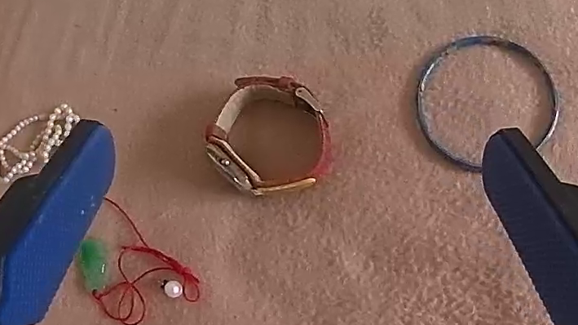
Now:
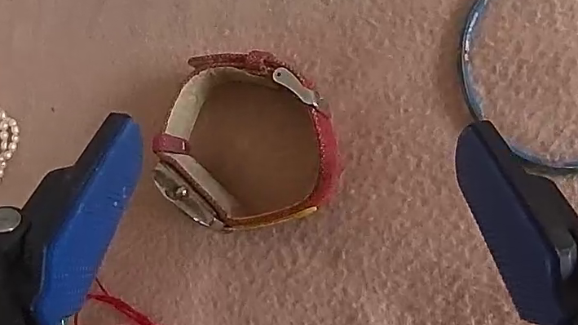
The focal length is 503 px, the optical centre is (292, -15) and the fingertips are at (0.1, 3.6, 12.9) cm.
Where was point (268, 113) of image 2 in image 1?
[286, 119]
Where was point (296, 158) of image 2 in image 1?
[302, 150]
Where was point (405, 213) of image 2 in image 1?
[373, 189]
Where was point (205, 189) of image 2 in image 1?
[242, 164]
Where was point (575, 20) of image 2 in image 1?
[497, 76]
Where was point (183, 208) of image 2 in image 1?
[227, 177]
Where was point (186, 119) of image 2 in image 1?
[229, 118]
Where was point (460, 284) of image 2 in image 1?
[408, 240]
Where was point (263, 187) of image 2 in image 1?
[277, 168]
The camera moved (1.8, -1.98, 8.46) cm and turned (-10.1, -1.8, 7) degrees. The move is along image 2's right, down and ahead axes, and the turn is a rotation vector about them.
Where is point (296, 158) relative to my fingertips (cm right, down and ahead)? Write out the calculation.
Same point in image 1: (302, 150)
Lens distortion: small
Corrected for the turn = (302, 150) rotated by (10.1, 1.8, -7) degrees = (331, 53)
Shift in y = 53 − 158 = -105 px
Pixels from centre = 53 − (-15) = 68 px
Depth = (focal length × move down − pixels from centre × move ahead) ÷ shift = (503 × (-1.98) − 68 × 8.46) ÷ (-105) = (-995.94 − 575.28) ÷ (-105) = -1571.22 ÷ (-105) = 15.0 cm
Right of the camera ≈ 0.1 cm
Down from the camera ≈ 5.4 cm
Offset = (right, down, depth) − fingertips = (0.1, 5.4, 15.0) − (0.1, 3.6, 12.9) = (0.0, 1.8, 2.1) cm
Between the fingers? no
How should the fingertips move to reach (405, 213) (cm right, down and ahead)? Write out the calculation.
Same point in image 1: (373, 189)
Lens distortion: large, but it has little effect on this depth
Corrected for the turn = (373, 189) rotated by (10.1, 1.8, -7) degrees = (403, 81)
Shift in y = 81 − 213 = -132 px
Pixels from centre = 81 − (-15) = 96 px
Depth = (focal length × move down − pixels from centre × move ahead) ÷ shift = (503 × (-1.98) − 96 × 8.46) ÷ (-132) = (-995.94 − 812.16) ÷ (-132) = -1808.1 ÷ (-132) = 13.7 cm
Right of the camera ≈ 3.4 cm
Down from the camera ≈ 6.8 cm
Offset = (right, down, depth) − fingertips = (3.4, 6.8, 13.7) − (0.1, 3.6, 12.9) = (3.3, 3.2, 0.8) cm
Between the fingers? no
